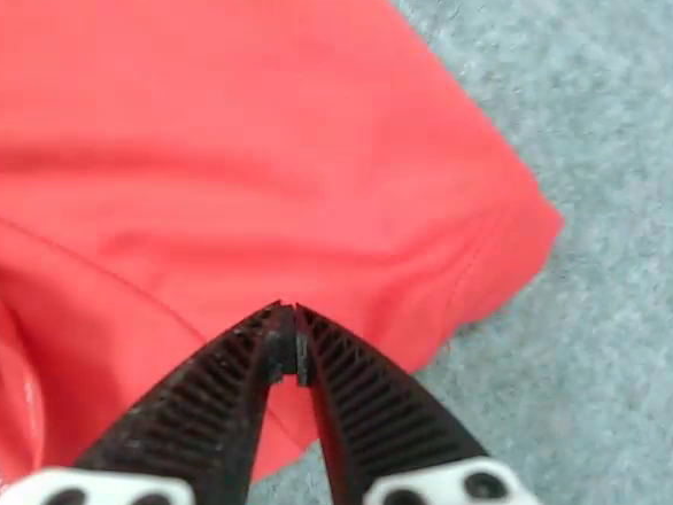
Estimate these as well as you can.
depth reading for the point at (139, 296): 6.4 inches
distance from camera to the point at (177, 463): 3.2 inches
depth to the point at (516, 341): 7.8 inches
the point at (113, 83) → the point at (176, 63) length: 0.8 inches
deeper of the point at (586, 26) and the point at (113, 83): the point at (586, 26)
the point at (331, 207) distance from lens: 6.8 inches
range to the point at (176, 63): 6.2 inches
